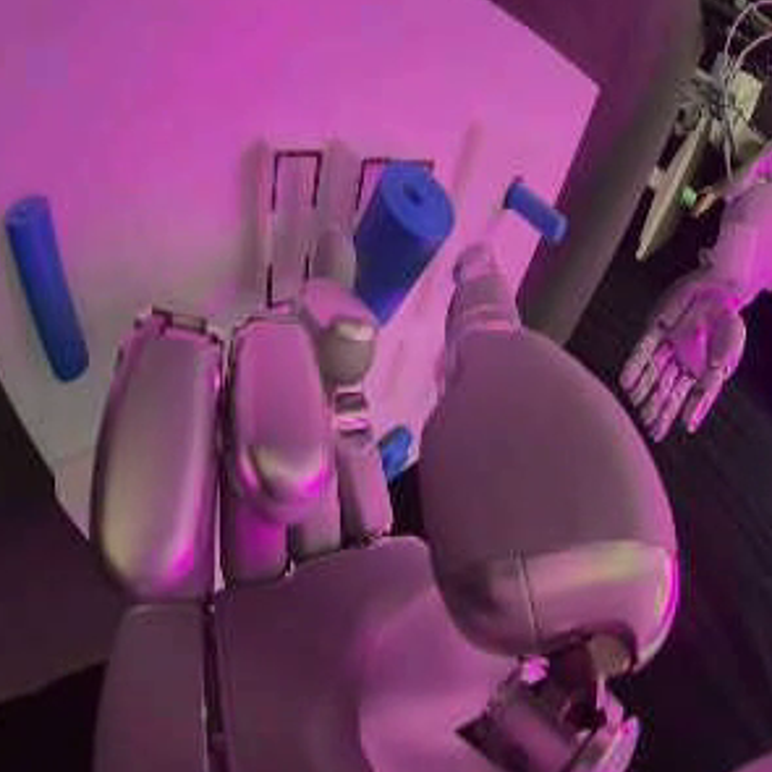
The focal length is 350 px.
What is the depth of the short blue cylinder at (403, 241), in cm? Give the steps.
Actual span ≈ 2.9 cm
Endpoints: (359, 219), (432, 256)
Span in the image = √((432 − 359)² + (256 − 219)²) = 82 px
Distance from the camera = focal length × actual span ÷ span in the image = 350 × 2.9 ÷ 82 = 12.4 cm
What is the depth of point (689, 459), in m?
0.912
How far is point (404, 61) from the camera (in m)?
0.119
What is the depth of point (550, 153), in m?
0.221
